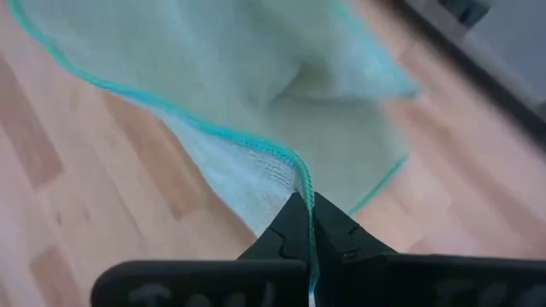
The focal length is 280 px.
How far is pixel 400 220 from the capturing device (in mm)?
318

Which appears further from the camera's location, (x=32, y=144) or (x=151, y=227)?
(x=32, y=144)

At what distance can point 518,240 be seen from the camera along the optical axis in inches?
11.99

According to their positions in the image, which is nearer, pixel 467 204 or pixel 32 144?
pixel 467 204

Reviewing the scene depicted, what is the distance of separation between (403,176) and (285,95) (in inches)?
6.86

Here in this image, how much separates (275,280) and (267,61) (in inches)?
13.55

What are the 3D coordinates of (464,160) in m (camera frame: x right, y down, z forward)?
(0.230, 0.008, 0.330)

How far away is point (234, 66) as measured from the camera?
1.141 feet

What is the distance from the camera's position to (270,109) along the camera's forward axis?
0.348m

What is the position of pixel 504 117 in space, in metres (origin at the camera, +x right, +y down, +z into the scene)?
(0.287, -0.045, 0.340)

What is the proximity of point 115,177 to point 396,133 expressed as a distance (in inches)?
14.12

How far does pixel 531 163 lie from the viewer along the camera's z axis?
0.324 metres

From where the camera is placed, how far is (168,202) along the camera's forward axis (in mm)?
340

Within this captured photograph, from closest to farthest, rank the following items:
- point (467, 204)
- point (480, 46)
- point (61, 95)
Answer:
point (467, 204), point (480, 46), point (61, 95)

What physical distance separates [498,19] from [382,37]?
0.513 ft

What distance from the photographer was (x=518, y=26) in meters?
0.368

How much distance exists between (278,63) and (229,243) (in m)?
0.228

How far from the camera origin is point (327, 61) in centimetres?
35.2

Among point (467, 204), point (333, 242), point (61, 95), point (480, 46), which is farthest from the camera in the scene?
point (61, 95)

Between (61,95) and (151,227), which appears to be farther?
(61,95)

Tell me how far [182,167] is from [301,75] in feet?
0.622

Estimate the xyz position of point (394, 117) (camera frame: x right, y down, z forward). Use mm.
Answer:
(154, -45, 349)

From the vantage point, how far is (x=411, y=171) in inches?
13.03
